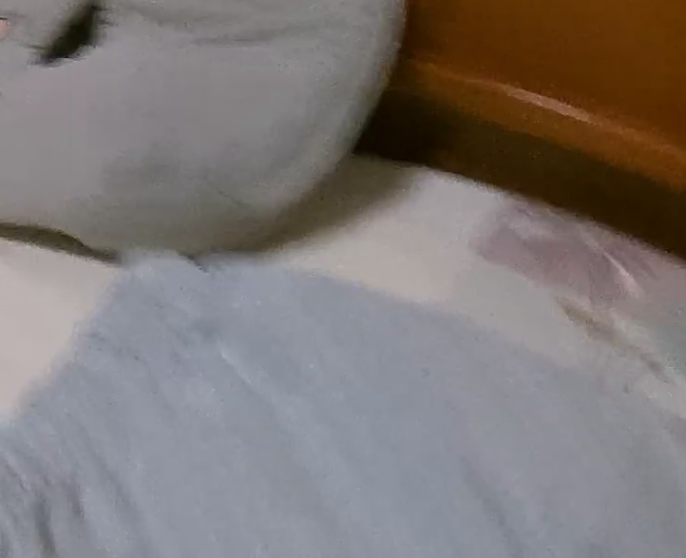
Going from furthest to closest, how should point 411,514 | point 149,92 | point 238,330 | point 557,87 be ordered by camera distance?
point 557,87
point 149,92
point 238,330
point 411,514

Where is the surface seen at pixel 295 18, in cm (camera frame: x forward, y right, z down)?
(39.0, -2.5, -15.2)

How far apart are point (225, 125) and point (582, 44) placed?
233mm

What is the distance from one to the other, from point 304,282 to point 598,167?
0.246 meters

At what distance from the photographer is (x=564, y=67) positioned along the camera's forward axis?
17.15 inches

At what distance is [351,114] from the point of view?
0.388 meters

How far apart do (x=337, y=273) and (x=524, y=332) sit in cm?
10.6

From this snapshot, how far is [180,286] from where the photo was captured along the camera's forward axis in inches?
11.62

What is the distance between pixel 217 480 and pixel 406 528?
0.227 ft

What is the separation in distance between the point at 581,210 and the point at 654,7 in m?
0.150

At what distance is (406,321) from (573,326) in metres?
0.123

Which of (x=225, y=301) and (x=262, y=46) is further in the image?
(x=262, y=46)

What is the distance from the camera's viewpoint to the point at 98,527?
0.734ft

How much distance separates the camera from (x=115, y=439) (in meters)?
0.248

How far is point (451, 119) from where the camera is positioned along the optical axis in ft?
1.569

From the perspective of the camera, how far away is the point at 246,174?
37.2 centimetres

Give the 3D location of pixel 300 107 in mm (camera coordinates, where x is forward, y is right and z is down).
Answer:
(379, -22, -94)

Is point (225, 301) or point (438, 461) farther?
point (225, 301)

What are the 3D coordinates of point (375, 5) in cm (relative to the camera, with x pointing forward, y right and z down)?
(39.0, 2.1, -16.1)

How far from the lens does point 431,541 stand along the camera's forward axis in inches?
9.12

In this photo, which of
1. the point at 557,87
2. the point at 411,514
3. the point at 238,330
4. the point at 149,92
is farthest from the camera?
the point at 557,87

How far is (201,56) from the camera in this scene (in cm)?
38.9

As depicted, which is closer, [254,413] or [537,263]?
[254,413]
